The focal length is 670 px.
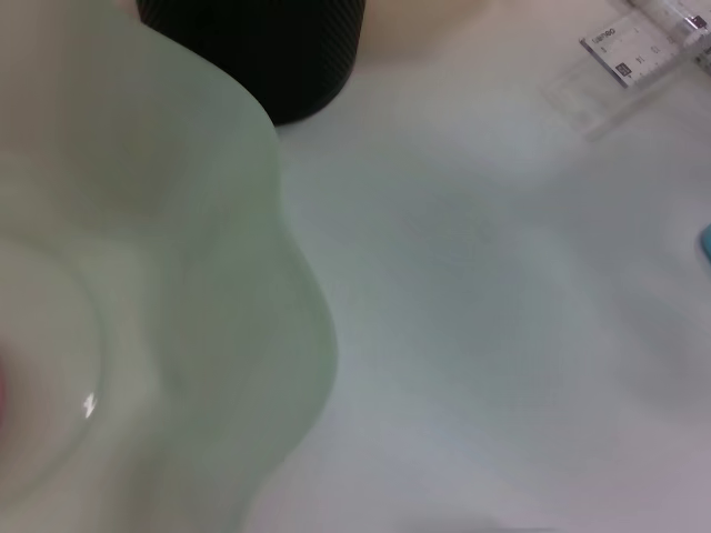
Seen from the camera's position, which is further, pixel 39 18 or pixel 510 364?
pixel 510 364

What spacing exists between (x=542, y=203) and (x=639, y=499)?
0.106 m

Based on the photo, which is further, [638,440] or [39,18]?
[638,440]

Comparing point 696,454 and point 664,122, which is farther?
point 664,122

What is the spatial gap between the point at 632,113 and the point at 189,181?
178mm

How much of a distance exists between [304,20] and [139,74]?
0.052 m

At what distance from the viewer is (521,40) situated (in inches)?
10.98

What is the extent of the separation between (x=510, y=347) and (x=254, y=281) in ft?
0.316

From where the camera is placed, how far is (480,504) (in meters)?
0.214

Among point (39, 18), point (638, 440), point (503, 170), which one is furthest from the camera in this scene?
point (503, 170)

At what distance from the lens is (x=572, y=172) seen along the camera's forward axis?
259 millimetres

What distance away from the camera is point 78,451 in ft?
0.676

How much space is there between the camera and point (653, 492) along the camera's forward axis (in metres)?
0.220

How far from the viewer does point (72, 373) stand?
21.4 cm

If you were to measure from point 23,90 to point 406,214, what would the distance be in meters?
0.131

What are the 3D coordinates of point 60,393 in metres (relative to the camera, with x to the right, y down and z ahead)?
(-0.089, 0.039, 0.211)

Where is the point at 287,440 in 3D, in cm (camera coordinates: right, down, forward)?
(-1.5, 4.2, 16.5)

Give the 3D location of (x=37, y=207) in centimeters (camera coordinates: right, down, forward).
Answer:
(-10.4, -2.1, 22.8)

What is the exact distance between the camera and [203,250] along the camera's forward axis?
8.05 inches

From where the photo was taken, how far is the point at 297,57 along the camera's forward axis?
22.2 cm

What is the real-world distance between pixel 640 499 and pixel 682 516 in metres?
0.015

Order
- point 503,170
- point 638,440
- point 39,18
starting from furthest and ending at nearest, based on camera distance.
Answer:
point 503,170 > point 638,440 > point 39,18

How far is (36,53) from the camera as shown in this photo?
0.670ft
